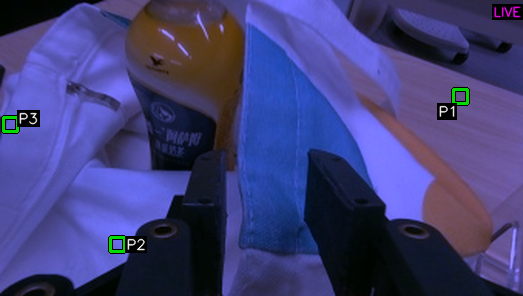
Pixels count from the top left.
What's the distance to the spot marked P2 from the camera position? 17.3 cm
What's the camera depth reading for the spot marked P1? 38.9 cm
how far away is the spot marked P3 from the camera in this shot 17.6 cm
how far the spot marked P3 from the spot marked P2 9.0 cm
